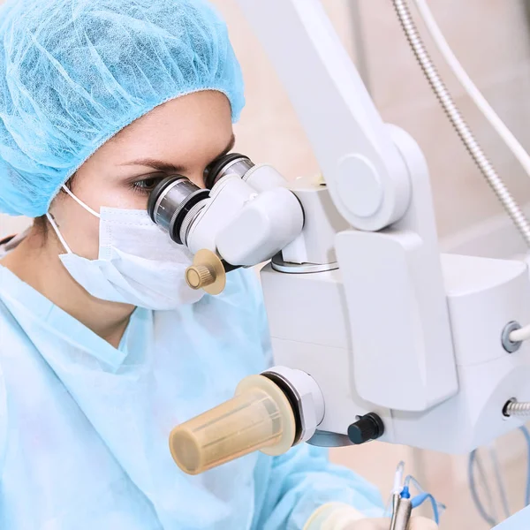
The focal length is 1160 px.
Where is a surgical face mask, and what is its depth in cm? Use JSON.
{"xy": [132, 262], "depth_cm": 110.4}
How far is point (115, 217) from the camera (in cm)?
108.3
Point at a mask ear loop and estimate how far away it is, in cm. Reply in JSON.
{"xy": [58, 233], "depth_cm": 112.9}
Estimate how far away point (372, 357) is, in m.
0.84
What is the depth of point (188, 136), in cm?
107.0
